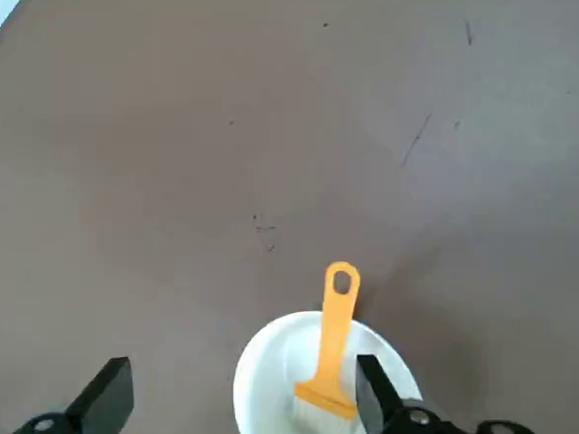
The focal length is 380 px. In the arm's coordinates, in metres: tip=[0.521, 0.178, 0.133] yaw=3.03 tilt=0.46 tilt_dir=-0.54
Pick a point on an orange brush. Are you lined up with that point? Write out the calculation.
Orange brush: at (331, 347)
Spot straight below the gripper: (313, 321)
Error right in the picture ≈ 0.008 m
Error up in the picture ≈ -0.018 m
Picture right, in the arm's axes = (cos(yaw), sin(yaw)) = (cos(3.03), sin(3.03)) = (-0.994, 0.111)
Picture up, in the arm's axes = (-sin(yaw), cos(yaw)) = (-0.111, -0.994)
Move = error right × picture right + error up × picture up = 0.008 × (-0.994, 0.111) + (-0.018) × (-0.111, -0.994) = (-0.006, 0.019) m
New position = tip + move = (0.521, 0.178) + (-0.006, 0.019) = (0.515, 0.197) m
Length of the move = √((-0.006)² + 0.019²) = 0.01992 m
Lined up (within 0.02 m)? 0.01992 < 0.02, so yes
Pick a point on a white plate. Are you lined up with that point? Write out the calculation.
White plate: at (277, 381)
Spot straight below the gripper: (313, 321)
Error right in the picture ≈ -0.036 m
Error up in the picture ≈ -0.049 m
Picture right, in the arm's axes = (cos(yaw), sin(yaw)) = (cos(3.03), sin(3.03)) = (-0.994, 0.111)
Picture up, in the arm's axes = (-sin(yaw), cos(yaw)) = (-0.111, -0.994)
Move = error right × picture right + error up × picture up = -0.036 × (-0.994, 0.111) + (-0.049) × (-0.111, -0.994) = (0.041, 0.045) m
New position = tip + move = (0.521, 0.178) + (0.041, 0.045) = (0.562, 0.223) m
Length of the move = √(0.041² + 0.045²) = 0.061 m
Lined up (within 0.02 m)? 0.061 ≥ 0.02, so no
